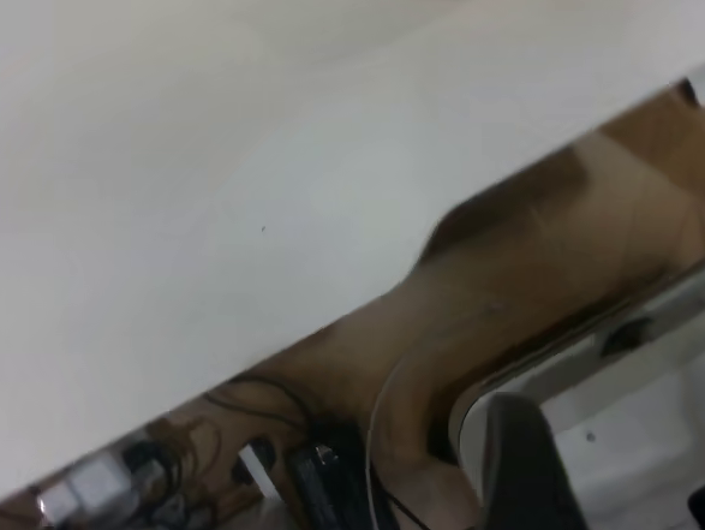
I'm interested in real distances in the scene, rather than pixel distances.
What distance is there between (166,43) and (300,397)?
0.791 m

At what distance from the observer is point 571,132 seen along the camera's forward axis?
0.408 meters

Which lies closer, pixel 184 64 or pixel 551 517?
pixel 551 517

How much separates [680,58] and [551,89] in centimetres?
7.6

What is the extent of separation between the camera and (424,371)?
3.741ft

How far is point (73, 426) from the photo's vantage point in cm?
38.8

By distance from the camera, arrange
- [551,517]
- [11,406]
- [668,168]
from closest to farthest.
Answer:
[551,517] < [11,406] < [668,168]

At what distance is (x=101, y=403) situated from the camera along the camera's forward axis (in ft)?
1.277

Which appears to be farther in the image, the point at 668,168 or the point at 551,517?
the point at 668,168

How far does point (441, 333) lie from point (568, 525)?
1.064 metres

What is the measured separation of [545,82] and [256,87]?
0.524 ft

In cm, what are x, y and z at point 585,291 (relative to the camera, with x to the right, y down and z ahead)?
(36.4, 4.1, 114.7)

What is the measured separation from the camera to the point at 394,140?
404 millimetres

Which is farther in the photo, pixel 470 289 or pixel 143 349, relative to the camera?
pixel 470 289

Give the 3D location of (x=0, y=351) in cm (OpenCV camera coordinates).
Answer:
(-18.2, 4.5, 38.9)

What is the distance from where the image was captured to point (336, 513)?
1.120 m

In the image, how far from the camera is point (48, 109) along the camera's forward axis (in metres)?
0.396

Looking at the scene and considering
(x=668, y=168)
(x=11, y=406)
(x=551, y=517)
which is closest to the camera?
(x=551, y=517)

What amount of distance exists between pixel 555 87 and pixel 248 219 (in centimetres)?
18.5

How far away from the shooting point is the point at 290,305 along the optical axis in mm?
396

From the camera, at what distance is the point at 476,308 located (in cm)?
114.0

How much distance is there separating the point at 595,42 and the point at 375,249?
6.67 inches

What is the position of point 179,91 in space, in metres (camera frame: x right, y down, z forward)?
(-0.093, -0.093, 0.400)
